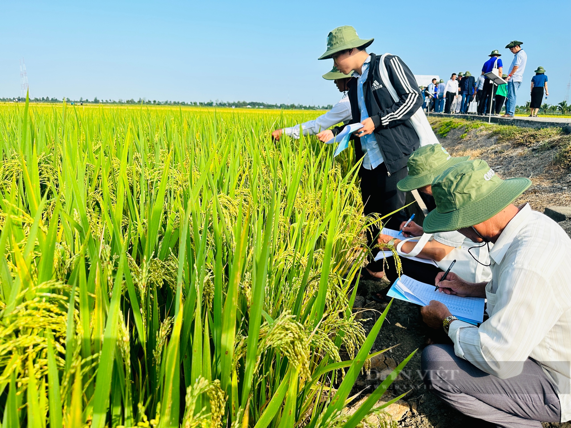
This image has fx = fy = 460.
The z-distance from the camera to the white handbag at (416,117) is 243 centimetres.
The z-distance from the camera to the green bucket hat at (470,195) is 141 centimetres.
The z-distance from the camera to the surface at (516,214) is 142 centimetres.
